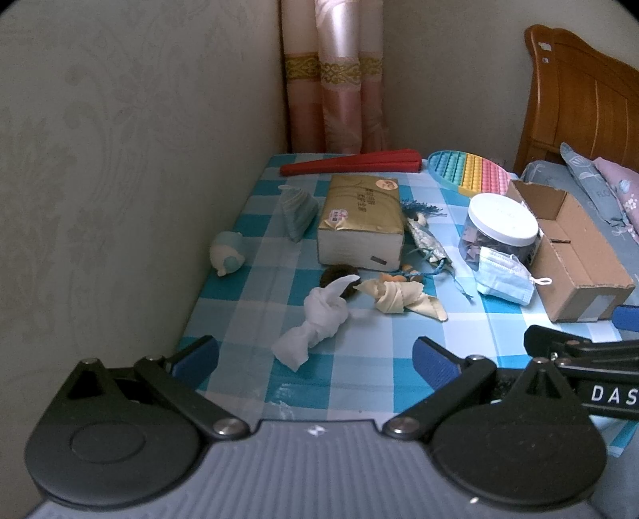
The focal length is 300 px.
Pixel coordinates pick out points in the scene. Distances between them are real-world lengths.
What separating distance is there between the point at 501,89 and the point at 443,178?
881mm

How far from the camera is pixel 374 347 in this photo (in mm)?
271

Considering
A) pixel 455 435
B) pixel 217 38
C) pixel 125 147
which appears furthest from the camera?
pixel 217 38

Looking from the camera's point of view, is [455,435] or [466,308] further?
[466,308]

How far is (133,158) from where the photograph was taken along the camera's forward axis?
19.4 centimetres

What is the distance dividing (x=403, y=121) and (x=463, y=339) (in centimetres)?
110.4

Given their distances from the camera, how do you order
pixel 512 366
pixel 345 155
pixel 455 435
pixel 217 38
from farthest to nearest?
pixel 345 155 → pixel 217 38 → pixel 512 366 → pixel 455 435

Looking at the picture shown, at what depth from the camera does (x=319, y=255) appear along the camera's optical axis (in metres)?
0.341

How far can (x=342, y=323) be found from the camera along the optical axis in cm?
28.4

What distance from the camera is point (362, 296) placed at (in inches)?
12.54

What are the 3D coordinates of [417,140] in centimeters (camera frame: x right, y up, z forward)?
(43.4, 54.3, 115.5)

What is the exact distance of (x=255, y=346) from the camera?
0.908 ft

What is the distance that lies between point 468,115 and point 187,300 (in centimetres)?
125.6

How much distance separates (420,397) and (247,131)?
1.470 ft

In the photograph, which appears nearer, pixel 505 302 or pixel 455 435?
pixel 455 435

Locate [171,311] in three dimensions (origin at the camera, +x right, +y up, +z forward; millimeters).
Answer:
(-147, -45, 272)

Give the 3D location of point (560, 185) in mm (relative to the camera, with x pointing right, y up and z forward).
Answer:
(861, 284, 759)

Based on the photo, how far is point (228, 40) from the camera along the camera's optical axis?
0.312 metres

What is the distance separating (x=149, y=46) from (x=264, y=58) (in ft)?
1.227

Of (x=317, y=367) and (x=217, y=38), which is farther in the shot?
(x=217, y=38)

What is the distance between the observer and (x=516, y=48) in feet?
2.462

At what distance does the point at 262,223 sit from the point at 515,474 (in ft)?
1.370

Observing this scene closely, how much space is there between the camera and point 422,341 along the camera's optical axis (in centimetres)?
12.5
